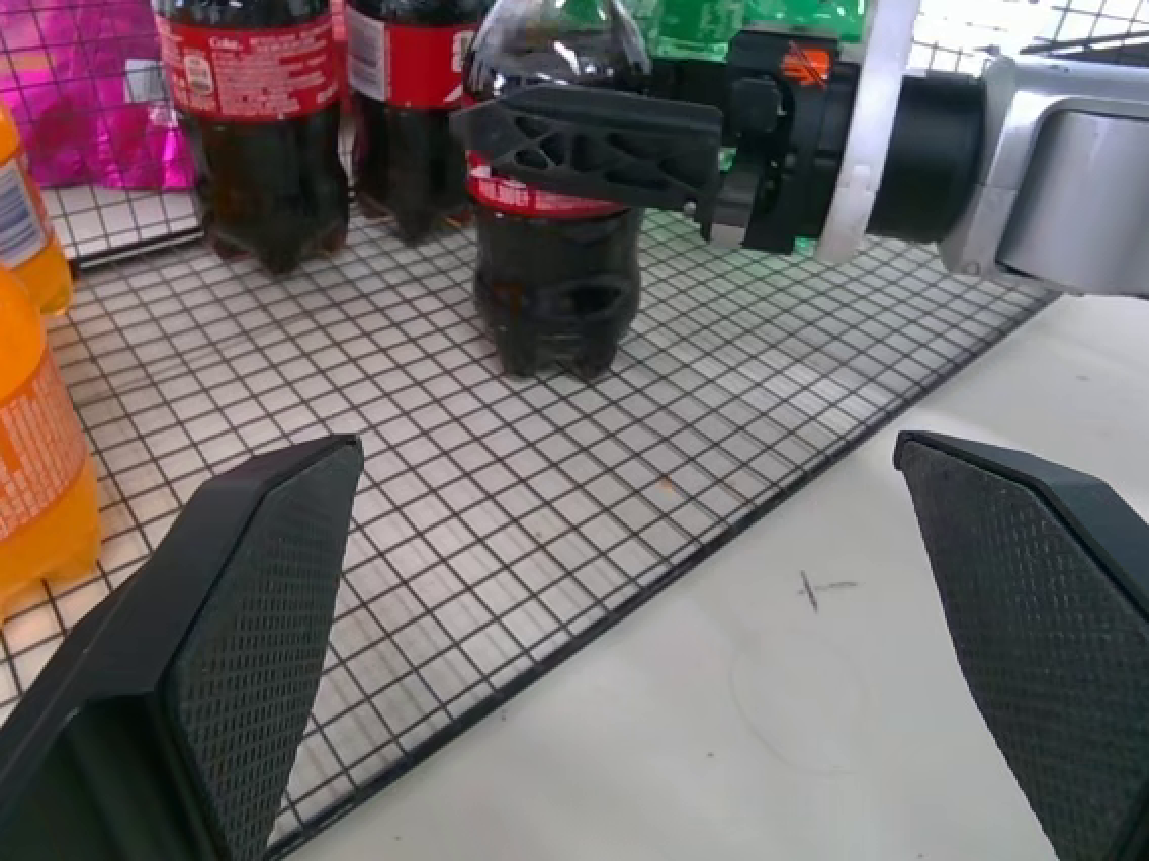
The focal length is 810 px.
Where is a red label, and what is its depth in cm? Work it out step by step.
Pixel: (227, 73)
Opposite edges: (167, 69), (337, 67)
Span in the image = √((337 - 167)² + (69 - 67)²) = 170 px
Physical span ≈ 5.8 cm
Depth = focal length · physical span / span in the image = 810 · 5.8 / 170 = 27.6 cm
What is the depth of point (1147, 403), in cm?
31.2
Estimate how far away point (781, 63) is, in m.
0.209
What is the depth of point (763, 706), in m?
0.199
